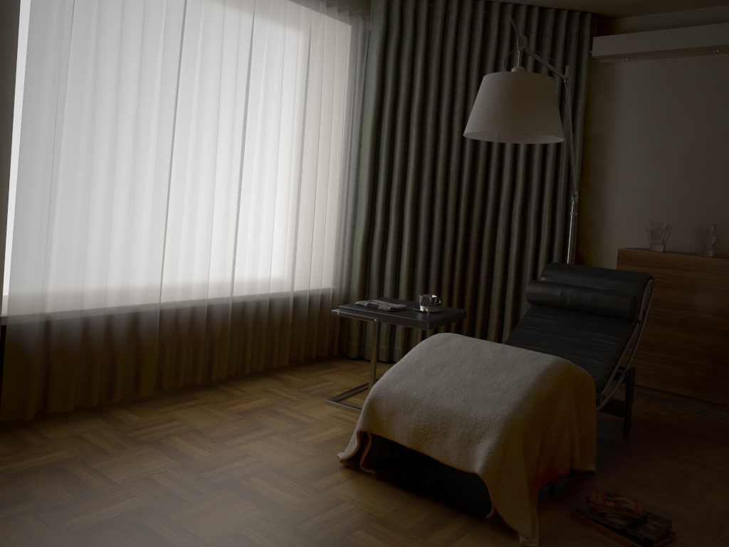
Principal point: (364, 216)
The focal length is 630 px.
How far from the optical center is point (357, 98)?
419 cm

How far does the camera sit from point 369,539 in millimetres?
2004

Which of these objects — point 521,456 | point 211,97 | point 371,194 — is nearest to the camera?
point 521,456

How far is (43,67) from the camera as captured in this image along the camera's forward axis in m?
2.64

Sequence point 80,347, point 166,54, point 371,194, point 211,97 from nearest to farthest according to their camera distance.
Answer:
point 80,347, point 166,54, point 211,97, point 371,194

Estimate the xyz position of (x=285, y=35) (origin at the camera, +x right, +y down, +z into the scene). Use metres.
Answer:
(-0.46, -1.06, 3.68)

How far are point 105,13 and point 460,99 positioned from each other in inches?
89.5

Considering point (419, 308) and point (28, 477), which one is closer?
point (28, 477)

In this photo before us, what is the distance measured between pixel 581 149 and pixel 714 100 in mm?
847

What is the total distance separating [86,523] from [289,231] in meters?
2.06

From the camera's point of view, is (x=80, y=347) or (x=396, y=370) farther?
(x=80, y=347)

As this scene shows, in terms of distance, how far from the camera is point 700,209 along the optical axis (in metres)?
4.03

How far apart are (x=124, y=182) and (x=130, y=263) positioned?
1.26 ft

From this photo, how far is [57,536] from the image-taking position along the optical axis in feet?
6.20

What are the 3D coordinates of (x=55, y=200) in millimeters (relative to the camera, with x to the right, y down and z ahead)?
(-1339, -71, 2723)

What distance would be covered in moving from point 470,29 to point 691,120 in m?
1.55

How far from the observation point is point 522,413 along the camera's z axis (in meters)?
2.19

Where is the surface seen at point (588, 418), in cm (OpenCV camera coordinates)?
(93, 84, 262)

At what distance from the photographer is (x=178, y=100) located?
125 inches

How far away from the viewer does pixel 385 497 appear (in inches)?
90.4

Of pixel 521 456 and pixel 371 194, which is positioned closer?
pixel 521 456

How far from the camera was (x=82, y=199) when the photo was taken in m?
2.79

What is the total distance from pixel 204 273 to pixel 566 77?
2239 mm
